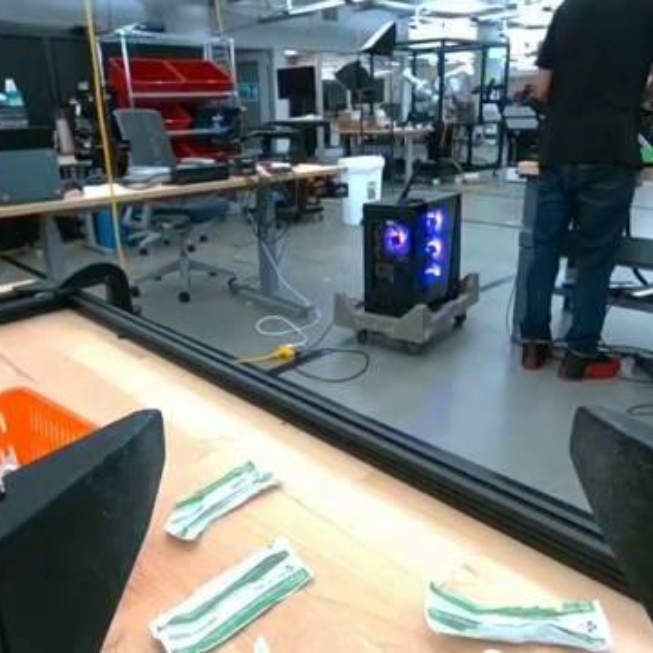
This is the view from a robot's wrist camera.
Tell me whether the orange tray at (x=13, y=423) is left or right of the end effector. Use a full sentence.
In this image, the orange tray at (x=13, y=423) sits on the gripper's left.
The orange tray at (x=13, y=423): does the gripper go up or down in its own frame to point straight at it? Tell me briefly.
Go down.
